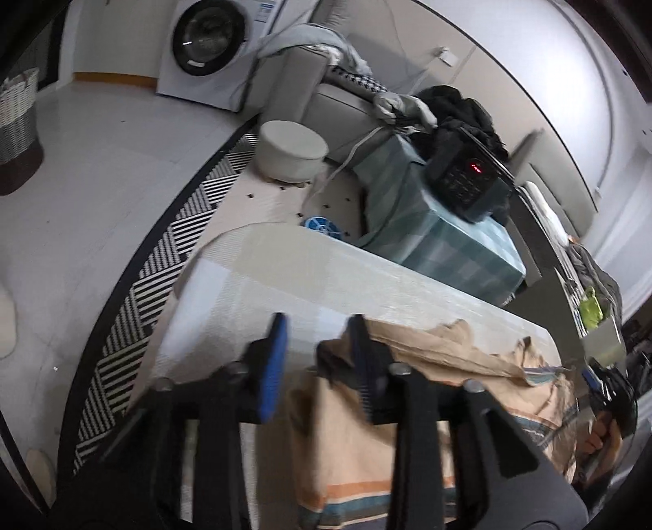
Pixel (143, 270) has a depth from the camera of 0.58 m.
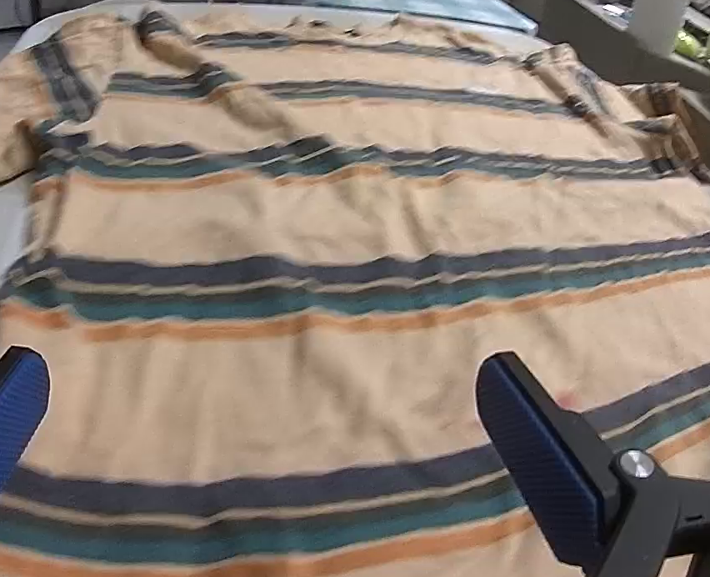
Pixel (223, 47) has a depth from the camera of 0.43 m.
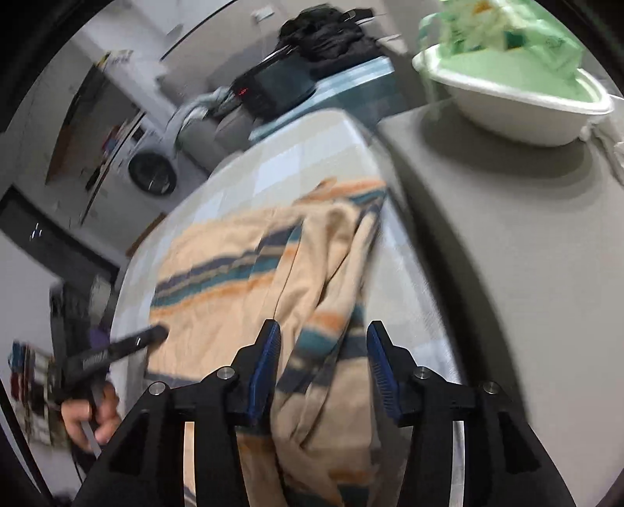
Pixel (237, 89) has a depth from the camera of 0.64 m.
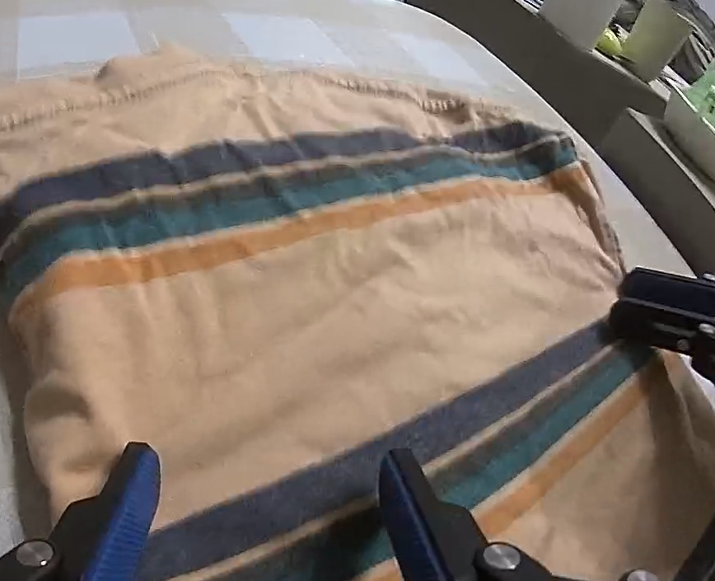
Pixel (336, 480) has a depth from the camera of 0.13 m.
